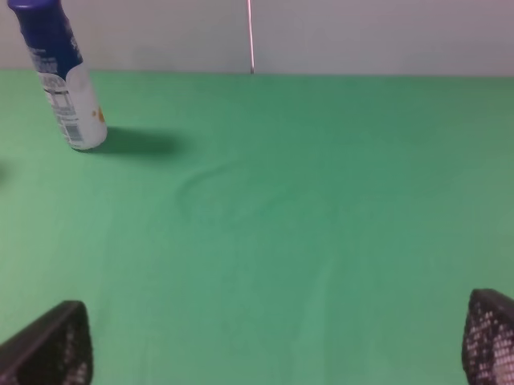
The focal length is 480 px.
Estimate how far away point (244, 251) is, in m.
0.459
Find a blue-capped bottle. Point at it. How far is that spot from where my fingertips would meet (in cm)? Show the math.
Where the fingertips would meet: at (273, 320), depth: about 12.0 cm
Blue-capped bottle: at (63, 74), depth: about 52.3 cm
Ahead = object depth - fingertip depth = 52.3 - 12.0 = 40.3 cm
Right of the fingertips: about -21.0 cm
Down from the fingertips: about -16.1 cm
Straight-line distance = sqrt(ahead^2 + right^2 + down^2) = sqrt(40.3^2 + (-21.0)^2 + (-16.1)^2) = 48.2 cm
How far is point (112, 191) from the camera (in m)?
0.534
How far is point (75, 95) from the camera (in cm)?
54.5
